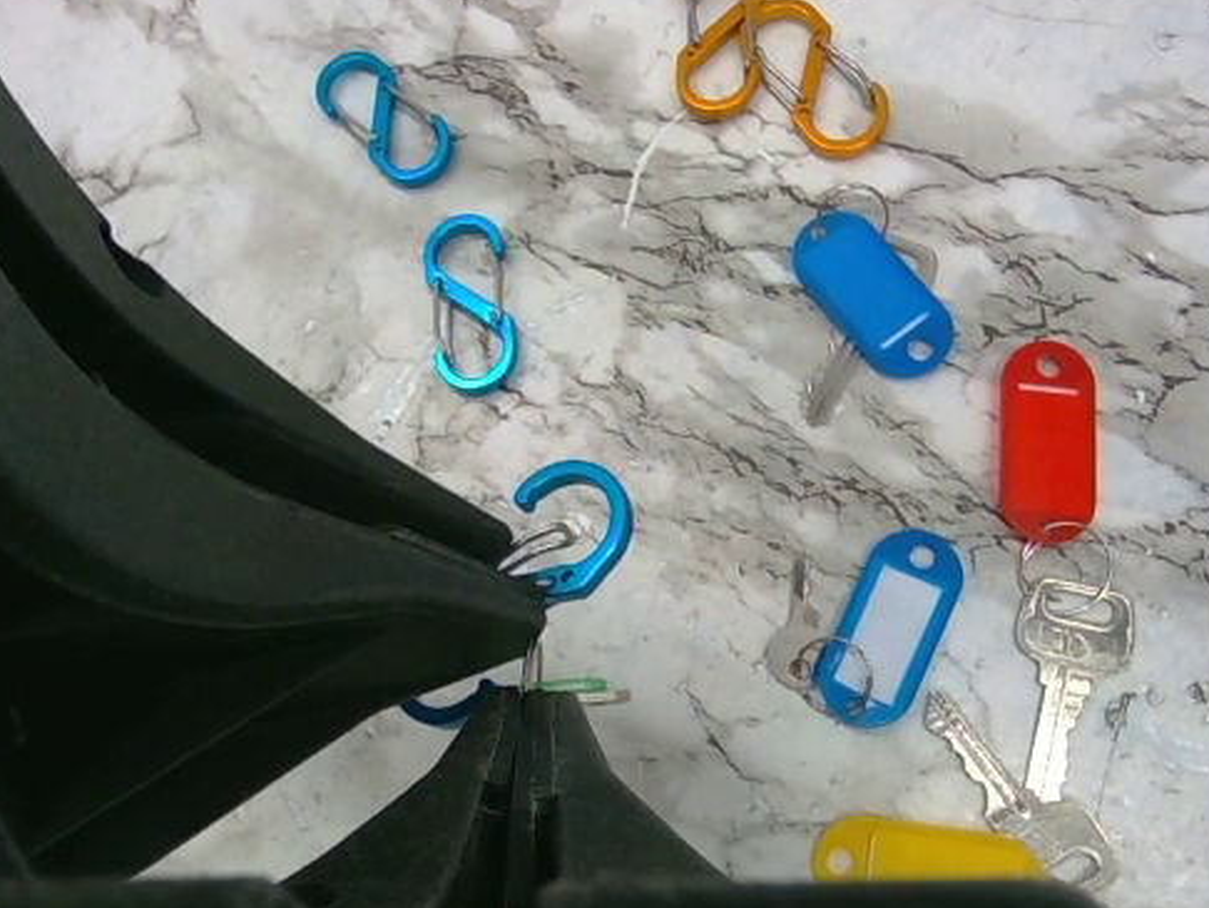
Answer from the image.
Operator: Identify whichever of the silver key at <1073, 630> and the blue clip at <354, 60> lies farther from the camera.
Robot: the blue clip
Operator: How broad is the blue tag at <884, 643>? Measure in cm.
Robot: about 2.2 centimeters
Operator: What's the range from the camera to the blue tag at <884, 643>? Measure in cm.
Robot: about 22.4 centimeters
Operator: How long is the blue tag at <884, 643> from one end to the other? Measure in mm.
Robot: about 49 millimeters
